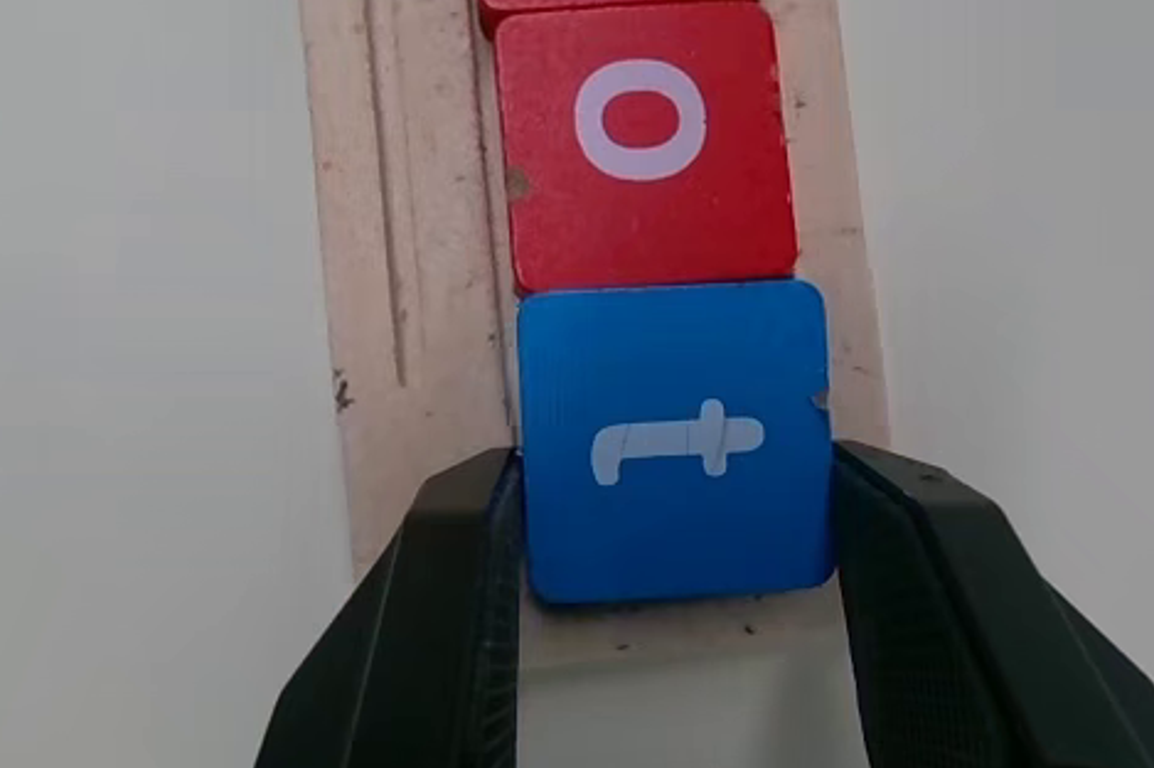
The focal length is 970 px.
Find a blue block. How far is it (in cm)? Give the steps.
Position in the image: (677, 454)
Opposite edges: (668, 289), (685, 596)
Size in the image = sqrt((685 - 668)**2 + (596 - 289)**2) = 307 px
Physical size ~ 3.0 cm
Distance = focal length * physical size / size in the image = 970 * 3.0 / 307 = 9.5 cm
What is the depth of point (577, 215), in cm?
10.8
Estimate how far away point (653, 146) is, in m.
0.109
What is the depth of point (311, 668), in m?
0.068
